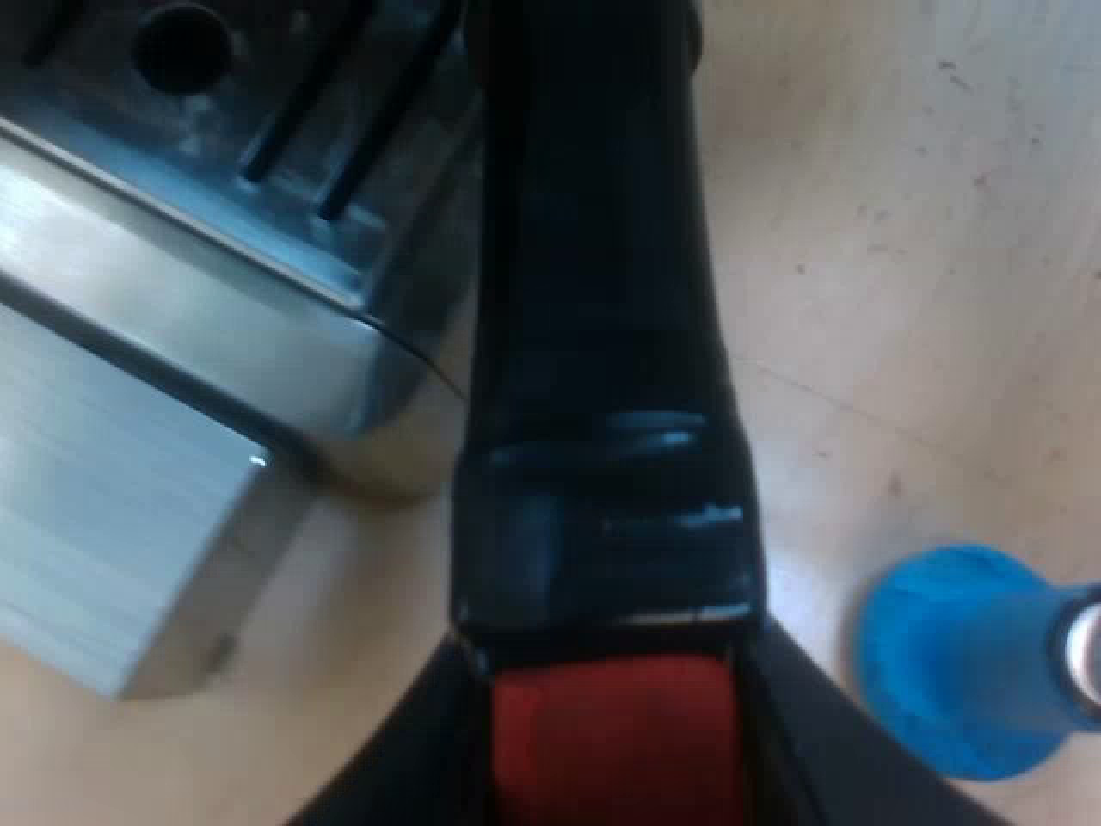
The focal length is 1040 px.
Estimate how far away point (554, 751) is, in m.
0.086
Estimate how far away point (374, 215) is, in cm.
19.4
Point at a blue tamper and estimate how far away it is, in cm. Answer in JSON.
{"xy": [972, 663], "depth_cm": 19.9}
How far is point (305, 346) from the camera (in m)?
0.190
